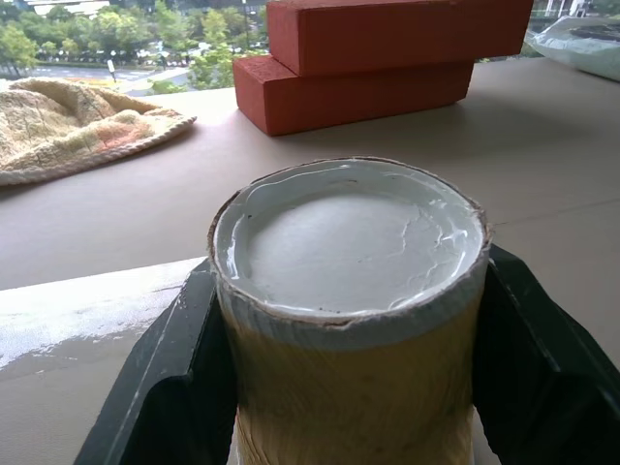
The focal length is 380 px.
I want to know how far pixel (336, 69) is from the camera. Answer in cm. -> 32 cm
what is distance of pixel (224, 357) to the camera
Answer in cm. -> 7 cm
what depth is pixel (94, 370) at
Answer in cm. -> 13 cm
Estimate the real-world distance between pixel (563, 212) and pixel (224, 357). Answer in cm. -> 22 cm
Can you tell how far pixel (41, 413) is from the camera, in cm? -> 12 cm
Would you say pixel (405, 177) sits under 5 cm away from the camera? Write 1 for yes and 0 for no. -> 0
